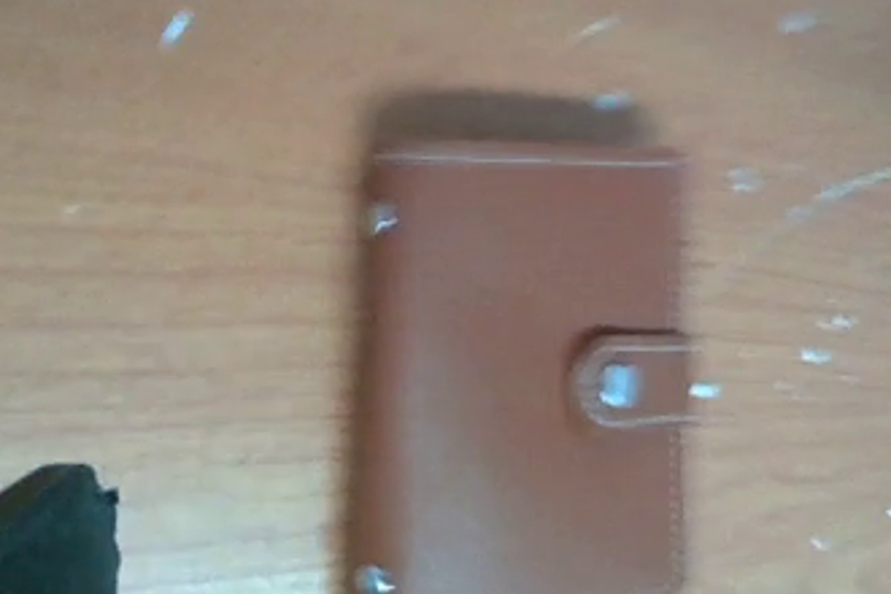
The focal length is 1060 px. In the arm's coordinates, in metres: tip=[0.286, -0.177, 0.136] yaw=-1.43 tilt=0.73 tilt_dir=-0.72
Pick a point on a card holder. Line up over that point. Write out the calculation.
Card holder: at (522, 382)
Going straight down, the gripper lands at: (143, 338)
Error right in the image ~ 0.076 m
Error up in the image ~ -0.015 m
Image right, in the arm's axes = (cos(yaw), sin(yaw)) = (cos(-1.43), sin(-1.43)) = (0.140, -0.990)
Image up, in the arm's axes = (-sin(yaw), cos(yaw)) = (0.990, 0.140)
Move = error right * image right + error up * image up = 0.076 * (0.140, -0.990) + (-0.015) * (0.990, 0.140) = (-0.004, -0.077) m
Target = tip + move = (0.286, -0.177) + (-0.004, -0.077) = (0.282, -0.254) m
Length of the move = sqrt((-0.004)**2 + (-0.077)**2) = 0.077 m
Lined up before moving (within 0.02 m)? 0.077 >= 0.02, so no
